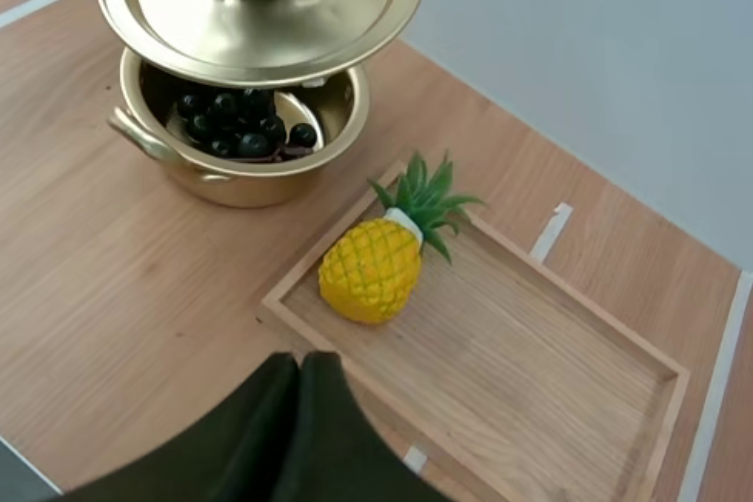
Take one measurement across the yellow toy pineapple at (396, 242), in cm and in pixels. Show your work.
Real size: about 12.3 cm
Opposite edges: (350, 318), (447, 161)
Apparent size = sqrt((447 - 350)^2 + (318 - 161)^2) = 185 px
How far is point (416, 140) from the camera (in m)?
0.509
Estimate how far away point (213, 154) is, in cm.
40.2
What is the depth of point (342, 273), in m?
0.355
